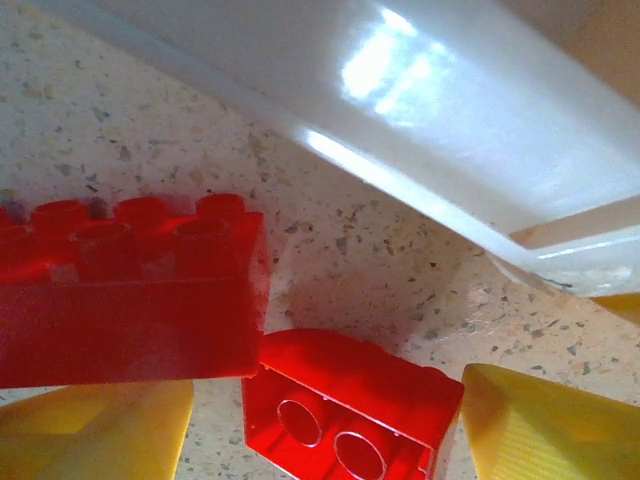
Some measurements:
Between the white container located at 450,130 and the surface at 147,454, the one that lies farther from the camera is the surface at 147,454.
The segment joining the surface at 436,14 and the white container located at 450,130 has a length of 12mm.
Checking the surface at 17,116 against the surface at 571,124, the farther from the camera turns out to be the surface at 17,116.
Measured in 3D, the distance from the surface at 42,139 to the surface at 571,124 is 91mm.
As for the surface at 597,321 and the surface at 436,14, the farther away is the surface at 597,321.
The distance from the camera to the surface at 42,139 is 78mm.
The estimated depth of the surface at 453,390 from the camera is 82mm.
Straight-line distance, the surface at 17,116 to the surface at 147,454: 70mm.
